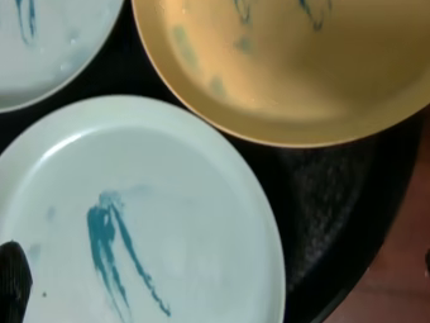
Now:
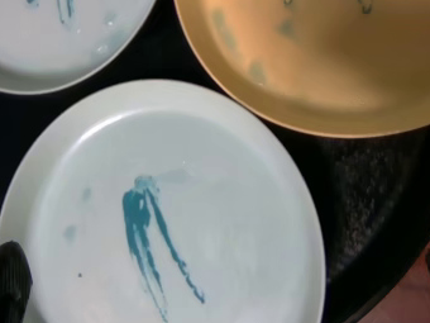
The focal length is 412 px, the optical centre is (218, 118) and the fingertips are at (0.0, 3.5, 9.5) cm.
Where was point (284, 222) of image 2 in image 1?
[246, 233]
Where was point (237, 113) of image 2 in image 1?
[198, 127]
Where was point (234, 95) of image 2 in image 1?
[195, 109]
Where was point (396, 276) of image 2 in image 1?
[353, 280]
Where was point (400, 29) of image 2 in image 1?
[349, 44]
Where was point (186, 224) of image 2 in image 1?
[151, 238]
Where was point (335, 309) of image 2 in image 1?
[296, 316]
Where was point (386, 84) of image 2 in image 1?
[338, 95]
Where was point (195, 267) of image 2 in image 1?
[160, 281]
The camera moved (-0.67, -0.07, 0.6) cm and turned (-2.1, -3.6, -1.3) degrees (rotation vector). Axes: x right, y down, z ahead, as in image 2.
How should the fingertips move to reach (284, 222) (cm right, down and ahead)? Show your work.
In image 1: (246, 233)
Lens distortion: small
Corrected for the turn = (246, 233) rotated by (2.1, 3.6, 1.3) degrees = (269, 218)
Disparity in x = 269 − 284 = -15 px
Pixels from centre = 269 − 218 = 51 px
Depth = (focal length × move right − pixels from centre × move ahead) ÷ disparity = (412 × (-0.67) − 51 × 0.6) ÷ (-15) = (-276.04 − 30.6) ÷ (-15) = -306.64 ÷ (-15) = 20.4 cm
Right of the camera = (x − centre x) × depth ÷ focal length = (284 − 218) × 20.4 ÷ 412 = 3.3 cm
Down from the camera = (y − centre y) × depth ÷ focal length = (222 − 118) × 20.4 ÷ 412 = 5.1 cm
From the fingertips = (right, down, depth) − fingertips = (3.3, 5.1, 20.4) − (0.0, 3.5, 9.5) = (3.3, 1.6, 10.9) cm
Between the fingers? no
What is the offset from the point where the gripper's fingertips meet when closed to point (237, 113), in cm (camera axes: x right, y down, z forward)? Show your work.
In image 1: (198, 127)
Lens distortion: small
Corrected for the turn = (198, 127) rotated by (2.1, 3.6, 1.3) degrees = (224, 112)
Disparity in x = 224 − 237 = -13 px
Pixels from centre = 224 − 218 = 6 px
Depth = (focal length × move right − pixels from centre × move ahead) ÷ disparity = (412 × (-0.67) − 6 × 0.6) ÷ (-13) = (-276.04 − 3.6) ÷ (-13) = -279.64 ÷ (-13) = 21.5 cm
Right of the camera = (x − centre x) × depth ÷ focal length = (237 − 218) × 21.5 ÷ 412 = 1.0 cm
Down from the camera = (y − centre y) × depth ÷ focal length = (113 − 118) × 21.5 ÷ 412 = -0.3 cm
From the fingertips = (right, down, depth) − fingertips = (1.0, -0.3, 21.5) − (0.0, 3.5, 9.5) = (1.0, -3.8, 12.0) cm
Between the fingers? no
